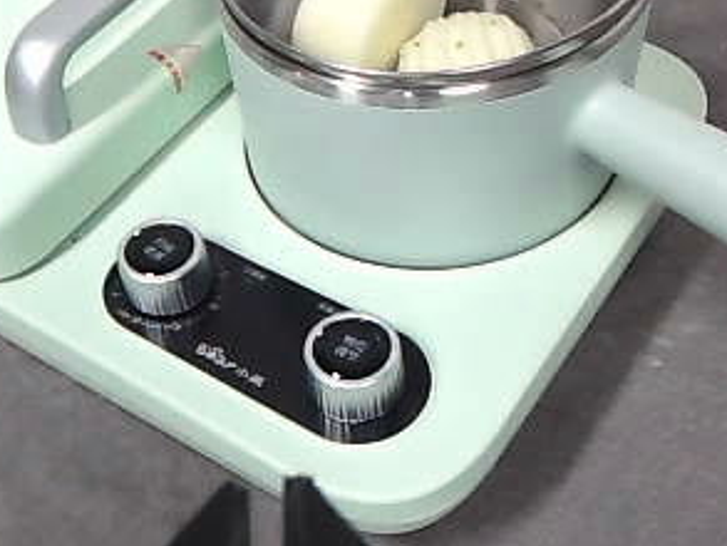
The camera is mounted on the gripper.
Query: How long would a straight line from the ridged bun located at 470,40 to the smooth bun located at 365,1 be? [centimetres]
Result: 4.3 centimeters
Query: What's the distance from my viewpoint to the surface at 115,85? [centimetres]
Result: 44.1 centimeters
Query: From the camera, how far is the smooth bun located at 365,1? [centimetres]
Result: 41.4 centimeters
Query: Find the real distance, not the image one, between the surface at 271,517 and the surface at 115,85. [centimetres]
Result: 18.0 centimeters
Query: Tell me the distance between the surface at 130,410 and the surface at 11,80. [centimetres]
Result: 13.4 centimeters
Query: What is the depth value of the ridged bun located at 470,40? [centimetres]
Result: 40.3 centimeters
Query: Guess how far the surface at 48,477 is from the lens. [centimetres]
Result: 43.2 centimeters
